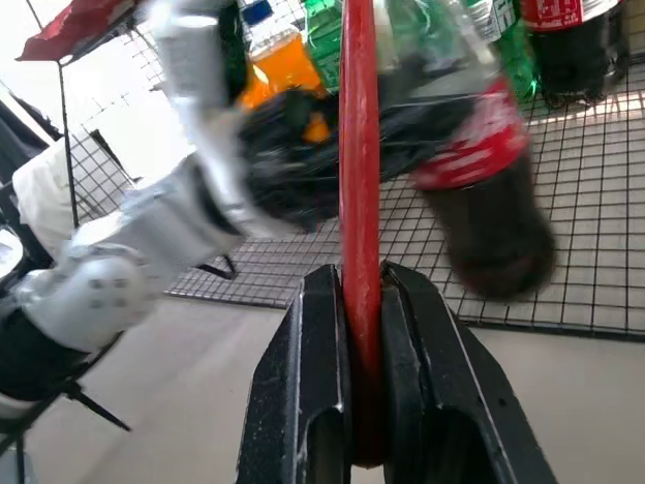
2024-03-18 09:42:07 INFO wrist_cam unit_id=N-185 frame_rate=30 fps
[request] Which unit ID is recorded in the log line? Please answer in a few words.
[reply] The unit ID is N-185.
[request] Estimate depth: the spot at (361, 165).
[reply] 7.4 cm
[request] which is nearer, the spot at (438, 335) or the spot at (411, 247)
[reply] The spot at (438, 335)
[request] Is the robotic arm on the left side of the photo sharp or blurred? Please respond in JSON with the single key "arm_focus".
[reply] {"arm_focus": "blurred"}
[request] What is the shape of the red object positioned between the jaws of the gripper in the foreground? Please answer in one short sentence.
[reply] It is long, thin and straight, like a rod.
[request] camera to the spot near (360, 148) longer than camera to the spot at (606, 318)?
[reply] Nope
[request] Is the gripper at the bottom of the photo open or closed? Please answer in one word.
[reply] Closed
